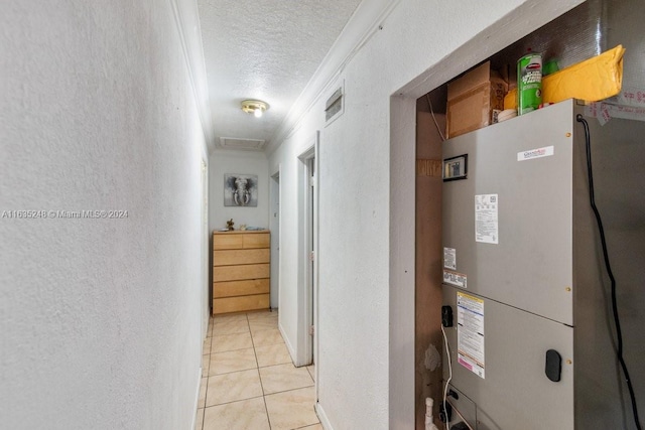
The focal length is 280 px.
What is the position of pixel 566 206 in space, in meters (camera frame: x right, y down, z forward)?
(0.73, -0.02, 0.85)

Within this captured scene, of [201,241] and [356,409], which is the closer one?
[356,409]

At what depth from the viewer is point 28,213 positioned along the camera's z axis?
0.37 metres

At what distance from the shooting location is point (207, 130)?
123 inches

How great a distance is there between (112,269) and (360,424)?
1493 millimetres

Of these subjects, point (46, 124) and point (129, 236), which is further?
point (129, 236)

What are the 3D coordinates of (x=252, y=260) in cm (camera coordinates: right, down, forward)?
(-104, 67, 419)

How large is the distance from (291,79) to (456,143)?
4.47 feet

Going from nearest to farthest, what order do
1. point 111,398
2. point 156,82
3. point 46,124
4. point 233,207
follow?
point 46,124 < point 111,398 < point 156,82 < point 233,207

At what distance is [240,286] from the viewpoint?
13.5 feet

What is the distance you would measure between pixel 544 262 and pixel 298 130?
2348 mm

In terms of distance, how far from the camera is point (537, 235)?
927 mm

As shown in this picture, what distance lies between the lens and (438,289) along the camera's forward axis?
4.56 feet

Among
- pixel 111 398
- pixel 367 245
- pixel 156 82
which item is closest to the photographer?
pixel 111 398

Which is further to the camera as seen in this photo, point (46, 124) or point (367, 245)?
point (367, 245)

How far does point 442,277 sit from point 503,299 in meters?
0.31

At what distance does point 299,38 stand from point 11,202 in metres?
1.62

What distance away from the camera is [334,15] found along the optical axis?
1.41 meters

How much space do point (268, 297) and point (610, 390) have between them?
12.7ft

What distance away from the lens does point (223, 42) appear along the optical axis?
5.40 ft

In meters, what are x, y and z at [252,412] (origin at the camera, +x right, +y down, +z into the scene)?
(-0.53, 1.51, 2.17)

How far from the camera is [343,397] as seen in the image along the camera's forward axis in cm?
174

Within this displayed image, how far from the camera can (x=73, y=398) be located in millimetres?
464
